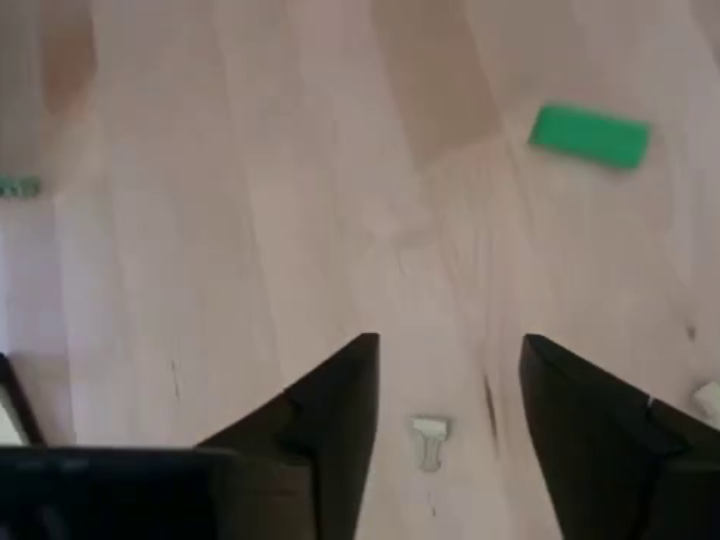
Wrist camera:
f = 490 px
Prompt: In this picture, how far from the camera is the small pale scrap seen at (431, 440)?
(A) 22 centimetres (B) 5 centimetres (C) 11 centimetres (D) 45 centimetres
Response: (A)

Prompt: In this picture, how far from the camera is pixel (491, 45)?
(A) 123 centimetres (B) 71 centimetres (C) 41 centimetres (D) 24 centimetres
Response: (D)

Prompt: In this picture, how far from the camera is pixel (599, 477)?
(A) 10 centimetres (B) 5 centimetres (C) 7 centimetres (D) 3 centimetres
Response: (C)

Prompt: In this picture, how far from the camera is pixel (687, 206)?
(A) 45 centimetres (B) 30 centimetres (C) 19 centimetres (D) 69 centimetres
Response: (C)

